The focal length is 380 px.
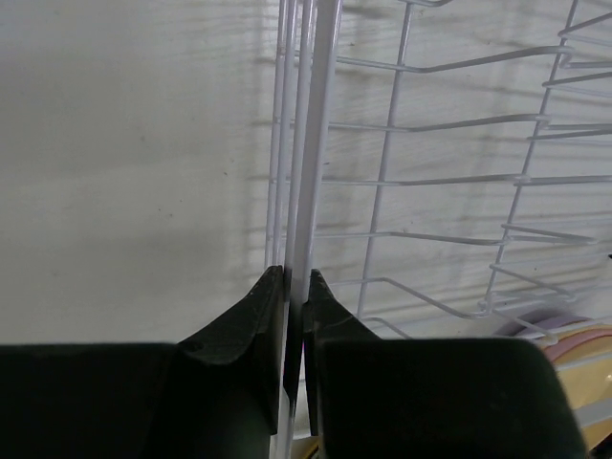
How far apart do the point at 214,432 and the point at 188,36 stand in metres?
0.172

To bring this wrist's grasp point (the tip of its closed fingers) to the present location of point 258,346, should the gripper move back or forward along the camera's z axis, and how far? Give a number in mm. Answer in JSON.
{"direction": "back", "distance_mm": 76}

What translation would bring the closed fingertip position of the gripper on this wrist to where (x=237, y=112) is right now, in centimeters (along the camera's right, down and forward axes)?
(-3.0, -7.9, 4.1)

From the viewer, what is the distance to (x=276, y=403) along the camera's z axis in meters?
0.099

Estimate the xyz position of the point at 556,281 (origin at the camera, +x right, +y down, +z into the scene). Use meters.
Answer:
(0.235, 0.044, 0.352)

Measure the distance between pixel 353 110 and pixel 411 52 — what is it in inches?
1.84

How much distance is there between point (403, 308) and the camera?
29.1cm

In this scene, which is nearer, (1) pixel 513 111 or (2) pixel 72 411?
(2) pixel 72 411

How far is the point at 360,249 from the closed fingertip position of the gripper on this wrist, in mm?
112

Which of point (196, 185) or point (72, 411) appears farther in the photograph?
point (196, 185)

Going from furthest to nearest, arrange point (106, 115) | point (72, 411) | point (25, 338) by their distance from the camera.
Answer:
point (25, 338)
point (106, 115)
point (72, 411)

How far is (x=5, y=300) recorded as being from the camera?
18.5 cm

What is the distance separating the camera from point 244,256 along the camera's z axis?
8.82 inches

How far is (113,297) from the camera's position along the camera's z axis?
0.205 meters

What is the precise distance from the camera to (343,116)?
0.696 ft

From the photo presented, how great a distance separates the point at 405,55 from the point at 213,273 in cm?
16.7

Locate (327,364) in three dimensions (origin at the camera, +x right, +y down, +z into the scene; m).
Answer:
(0.002, 0.011, 0.033)

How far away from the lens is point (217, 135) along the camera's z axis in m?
0.191

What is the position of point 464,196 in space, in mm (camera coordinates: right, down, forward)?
(112, -28, 269)

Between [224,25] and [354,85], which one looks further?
[354,85]

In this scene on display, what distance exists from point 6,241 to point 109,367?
0.624 ft

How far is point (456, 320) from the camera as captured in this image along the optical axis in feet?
1.043

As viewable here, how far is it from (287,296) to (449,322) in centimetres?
23.4

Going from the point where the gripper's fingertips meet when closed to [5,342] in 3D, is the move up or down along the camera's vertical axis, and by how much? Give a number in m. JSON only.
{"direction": "down", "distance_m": 0.040}

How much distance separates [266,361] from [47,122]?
0.156 m

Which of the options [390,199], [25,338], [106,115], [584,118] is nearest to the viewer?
[106,115]

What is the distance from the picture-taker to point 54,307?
19.5cm
